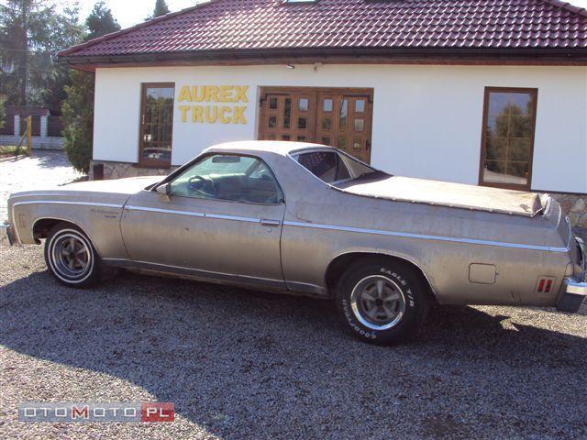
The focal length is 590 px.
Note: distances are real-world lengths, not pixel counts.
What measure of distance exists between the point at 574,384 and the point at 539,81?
7536 mm

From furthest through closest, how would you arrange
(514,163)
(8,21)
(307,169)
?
(8,21) > (514,163) > (307,169)

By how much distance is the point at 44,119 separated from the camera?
36531 mm

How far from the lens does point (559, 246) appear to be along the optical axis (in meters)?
4.00

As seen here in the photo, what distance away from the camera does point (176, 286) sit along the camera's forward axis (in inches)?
231

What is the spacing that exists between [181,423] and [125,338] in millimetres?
1386

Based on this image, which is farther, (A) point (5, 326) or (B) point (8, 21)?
(B) point (8, 21)

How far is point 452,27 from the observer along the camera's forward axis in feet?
35.7

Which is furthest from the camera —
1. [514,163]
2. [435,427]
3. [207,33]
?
[207,33]

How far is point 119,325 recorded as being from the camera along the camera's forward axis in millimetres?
4746

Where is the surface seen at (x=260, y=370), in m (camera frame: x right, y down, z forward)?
(-0.22, 1.01, 3.97)

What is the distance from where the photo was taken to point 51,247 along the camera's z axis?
18.7 ft

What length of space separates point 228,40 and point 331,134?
2.89 metres

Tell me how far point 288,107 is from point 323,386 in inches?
352

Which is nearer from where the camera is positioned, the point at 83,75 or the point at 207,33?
the point at 207,33

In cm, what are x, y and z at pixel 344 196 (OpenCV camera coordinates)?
(40, -18, 464)

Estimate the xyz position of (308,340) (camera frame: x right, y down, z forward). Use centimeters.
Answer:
(12, 93, 457)

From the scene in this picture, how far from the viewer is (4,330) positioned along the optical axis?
15.1 ft

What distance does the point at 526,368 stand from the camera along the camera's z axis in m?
4.15

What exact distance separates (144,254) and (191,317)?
76 cm

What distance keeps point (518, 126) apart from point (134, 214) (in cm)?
766

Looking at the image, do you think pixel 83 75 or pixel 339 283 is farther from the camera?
pixel 83 75

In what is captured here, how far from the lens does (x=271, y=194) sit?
489cm
